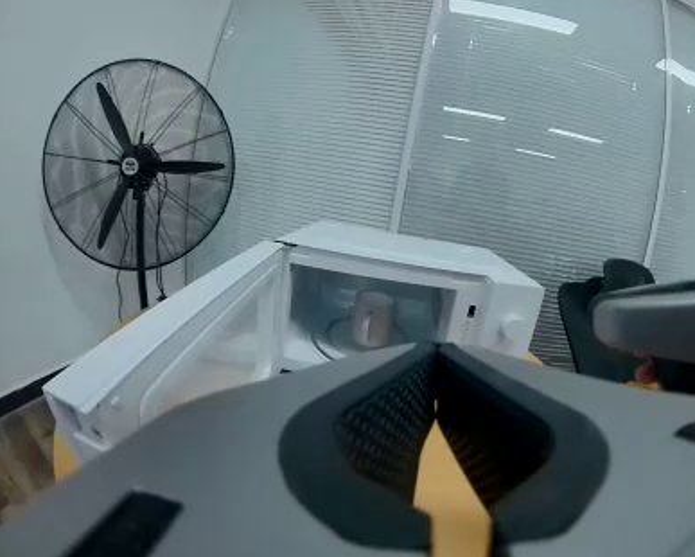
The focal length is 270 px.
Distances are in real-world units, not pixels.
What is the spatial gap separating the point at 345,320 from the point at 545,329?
0.851 meters

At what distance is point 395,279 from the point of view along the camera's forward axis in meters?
0.431

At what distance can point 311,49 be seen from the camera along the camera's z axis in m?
0.929

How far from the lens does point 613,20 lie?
0.430 m

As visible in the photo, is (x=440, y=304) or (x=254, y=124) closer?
(x=440, y=304)

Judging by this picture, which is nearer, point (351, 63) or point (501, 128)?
point (501, 128)

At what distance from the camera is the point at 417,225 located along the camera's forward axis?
3.231 ft

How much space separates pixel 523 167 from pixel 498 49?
19.62 inches

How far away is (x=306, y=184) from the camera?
1092 mm

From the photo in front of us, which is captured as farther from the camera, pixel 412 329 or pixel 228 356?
pixel 412 329

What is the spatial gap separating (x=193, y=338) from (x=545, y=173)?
1.088 metres

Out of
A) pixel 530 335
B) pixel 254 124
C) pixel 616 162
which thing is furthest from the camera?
pixel 254 124

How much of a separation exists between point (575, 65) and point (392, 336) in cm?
120.4

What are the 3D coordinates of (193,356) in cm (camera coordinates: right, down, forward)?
(-12.0, 6.2, 21.3)

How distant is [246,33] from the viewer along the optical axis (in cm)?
100.5

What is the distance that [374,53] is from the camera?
0.851 m

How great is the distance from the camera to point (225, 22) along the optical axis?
40.42 inches

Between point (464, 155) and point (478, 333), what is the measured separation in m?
0.729

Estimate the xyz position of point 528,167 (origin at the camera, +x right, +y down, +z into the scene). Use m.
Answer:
(0.655, -0.392, 0.782)

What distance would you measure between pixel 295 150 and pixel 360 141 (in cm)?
28.3

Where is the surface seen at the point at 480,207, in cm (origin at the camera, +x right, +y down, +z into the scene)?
(48.2, -25.2, 88.7)

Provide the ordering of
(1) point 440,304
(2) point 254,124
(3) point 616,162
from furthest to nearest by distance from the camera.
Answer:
1. (2) point 254,124
2. (3) point 616,162
3. (1) point 440,304

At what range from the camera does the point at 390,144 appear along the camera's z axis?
0.936 meters
